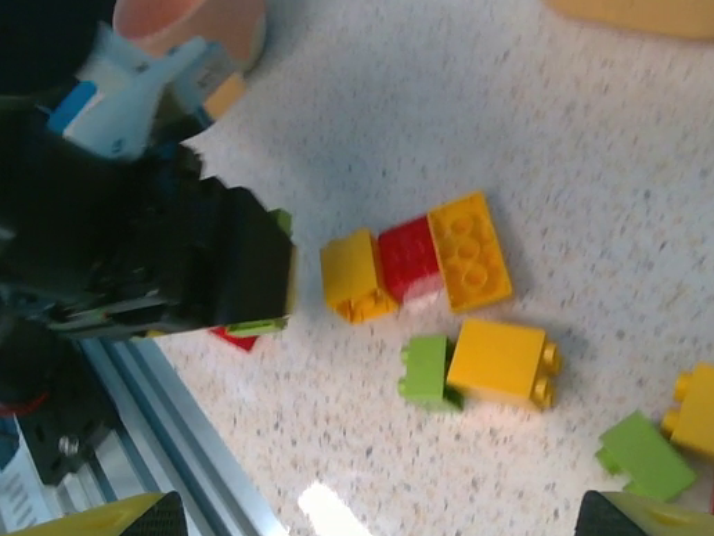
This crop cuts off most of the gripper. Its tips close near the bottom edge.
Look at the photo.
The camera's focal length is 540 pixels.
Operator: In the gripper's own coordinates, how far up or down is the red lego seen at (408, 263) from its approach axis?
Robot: The gripper's vertical error to the red lego seen at (408, 263), expressed in its own frame, is 3.1 cm down.
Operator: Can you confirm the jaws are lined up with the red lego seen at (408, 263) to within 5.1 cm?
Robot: Yes
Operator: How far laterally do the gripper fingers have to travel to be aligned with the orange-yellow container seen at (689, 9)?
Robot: 14.8 cm to the right or so.
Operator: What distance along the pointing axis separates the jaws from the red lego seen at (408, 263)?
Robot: The red lego seen at (408, 263): 20.7 cm.
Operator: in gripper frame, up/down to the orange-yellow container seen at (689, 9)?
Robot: That's 9.1 cm up, gripper frame.
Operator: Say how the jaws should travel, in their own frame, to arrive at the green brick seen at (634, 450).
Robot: It's 9.7 cm to the right, 6.3 cm down and 9.3 cm forward.
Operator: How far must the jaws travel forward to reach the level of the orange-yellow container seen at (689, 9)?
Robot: Roughly 22.6 cm ahead of the tips.
